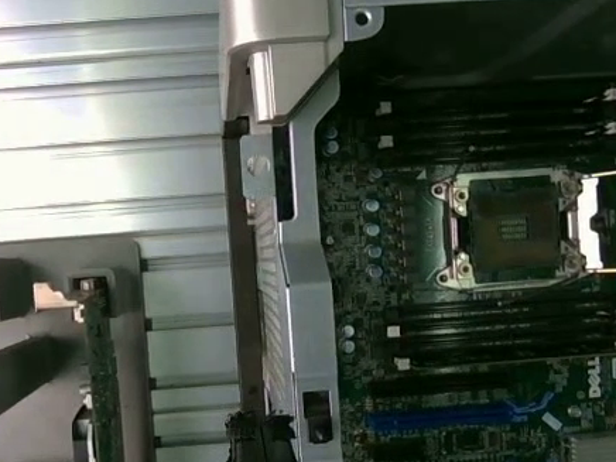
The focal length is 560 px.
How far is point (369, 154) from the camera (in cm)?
34.9
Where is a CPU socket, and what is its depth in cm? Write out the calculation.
Position in the image: (510, 221)
Edge pixels: (446, 232), (578, 225)
Size in pixels = √((578 − 446)² + (232 − 225)²) = 132 px
Physical size ≈ 8.4 cm
Depth = focal length × physical size / size in pixels = 560 × 8.4 / 132 = 35.6 cm
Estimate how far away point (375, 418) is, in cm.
35.4
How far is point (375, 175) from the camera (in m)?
0.347
